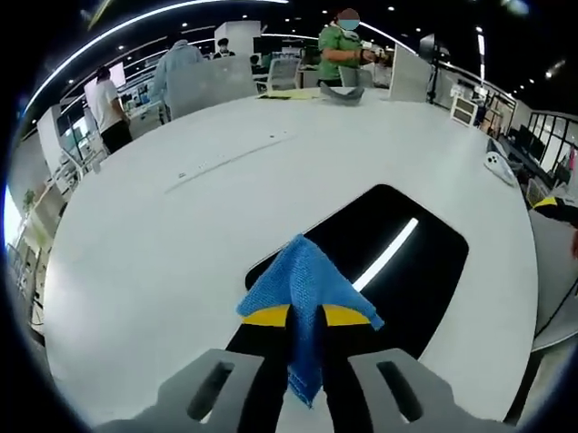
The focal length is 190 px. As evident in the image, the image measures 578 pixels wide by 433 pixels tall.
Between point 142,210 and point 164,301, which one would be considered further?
point 142,210

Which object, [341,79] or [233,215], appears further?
[341,79]

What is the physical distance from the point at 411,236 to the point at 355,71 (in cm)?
162.7

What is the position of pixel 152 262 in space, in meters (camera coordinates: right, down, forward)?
(-0.163, 0.053, 0.181)

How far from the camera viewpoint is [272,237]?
0.658 ft

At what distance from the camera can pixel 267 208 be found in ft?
0.762

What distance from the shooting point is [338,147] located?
344mm

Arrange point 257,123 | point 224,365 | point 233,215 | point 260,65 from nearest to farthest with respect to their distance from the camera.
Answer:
point 224,365 < point 233,215 < point 257,123 < point 260,65

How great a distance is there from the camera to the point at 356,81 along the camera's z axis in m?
1.229

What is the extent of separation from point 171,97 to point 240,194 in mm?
854

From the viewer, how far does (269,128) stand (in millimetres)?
432

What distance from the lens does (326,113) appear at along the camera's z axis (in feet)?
1.725

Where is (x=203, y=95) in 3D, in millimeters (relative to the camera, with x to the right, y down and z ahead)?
(-436, -602, 751)

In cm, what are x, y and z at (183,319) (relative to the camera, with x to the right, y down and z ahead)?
(-9.9, 9.3, 13.8)

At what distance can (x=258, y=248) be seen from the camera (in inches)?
7.54

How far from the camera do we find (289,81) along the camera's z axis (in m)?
2.285

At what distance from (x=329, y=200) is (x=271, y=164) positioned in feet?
0.397

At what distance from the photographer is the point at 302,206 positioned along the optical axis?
0.232 metres

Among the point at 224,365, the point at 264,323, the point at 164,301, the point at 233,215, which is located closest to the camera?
the point at 224,365

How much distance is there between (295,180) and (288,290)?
7.13 inches

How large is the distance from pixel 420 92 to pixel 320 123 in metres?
1.224

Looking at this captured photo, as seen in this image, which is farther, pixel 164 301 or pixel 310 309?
pixel 164 301

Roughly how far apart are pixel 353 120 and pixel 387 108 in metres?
0.353
